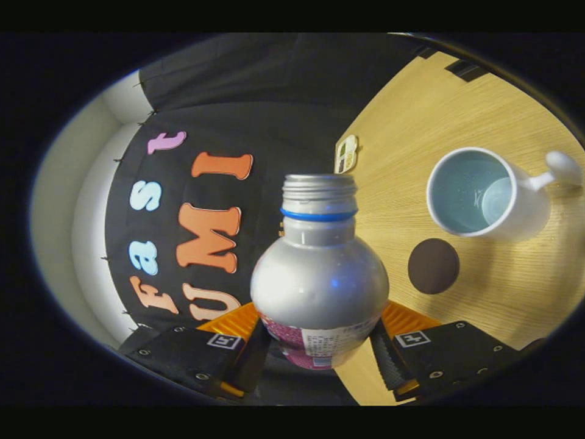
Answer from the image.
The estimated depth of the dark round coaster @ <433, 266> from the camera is 0.163 metres.
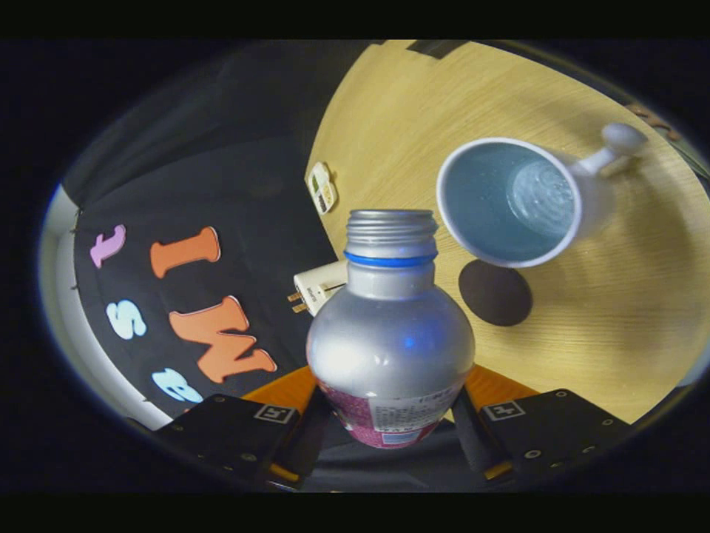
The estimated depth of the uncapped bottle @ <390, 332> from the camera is 0.075 metres.
